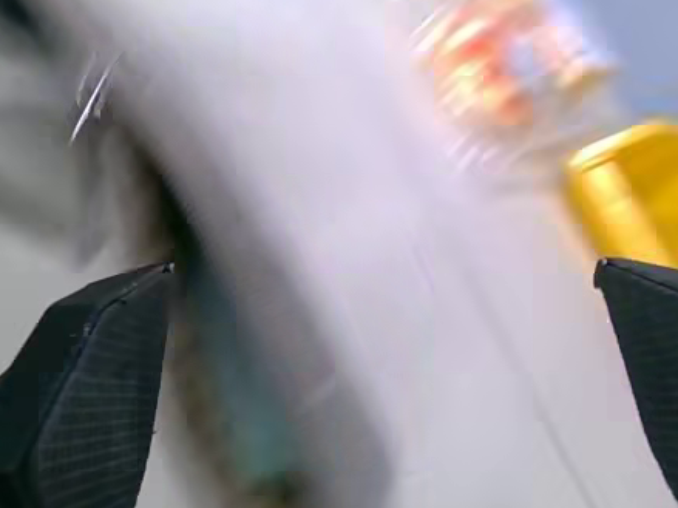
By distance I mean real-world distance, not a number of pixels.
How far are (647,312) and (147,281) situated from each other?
0.071 meters

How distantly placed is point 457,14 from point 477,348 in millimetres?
247

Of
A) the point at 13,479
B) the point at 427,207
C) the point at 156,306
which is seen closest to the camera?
the point at 13,479

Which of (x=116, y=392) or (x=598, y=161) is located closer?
(x=116, y=392)

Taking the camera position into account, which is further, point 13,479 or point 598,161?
point 598,161

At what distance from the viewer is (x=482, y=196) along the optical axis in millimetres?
400

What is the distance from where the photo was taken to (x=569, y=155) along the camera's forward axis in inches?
19.69

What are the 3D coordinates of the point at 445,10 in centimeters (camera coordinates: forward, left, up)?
(44.0, -7.7, 17.7)

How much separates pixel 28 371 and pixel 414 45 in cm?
41.3

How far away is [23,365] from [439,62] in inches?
15.83

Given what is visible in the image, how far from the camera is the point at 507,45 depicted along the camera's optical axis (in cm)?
42.1

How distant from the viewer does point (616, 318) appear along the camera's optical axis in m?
0.095

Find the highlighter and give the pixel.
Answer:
(247, 417)

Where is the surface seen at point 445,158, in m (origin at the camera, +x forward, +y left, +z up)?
(0.394, -0.068, 0.062)

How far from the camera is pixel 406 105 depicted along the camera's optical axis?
39.3cm

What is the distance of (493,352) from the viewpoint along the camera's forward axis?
1.082 ft

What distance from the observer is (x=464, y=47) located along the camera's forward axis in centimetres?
42.4

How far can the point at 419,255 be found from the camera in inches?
13.00
